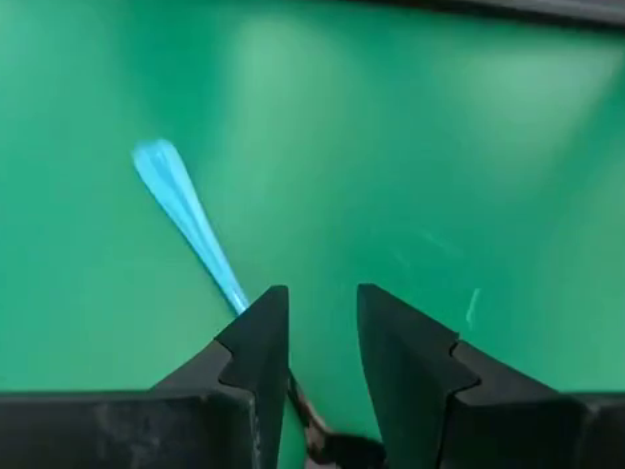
is the light blue handle at [159, 165] down or up from the spoon at [349, 444] in the photo? one word answer
Up.
quick one: does the light blue handle at [159, 165] move right or left to get to the spoon at [349, 444]?
Right.
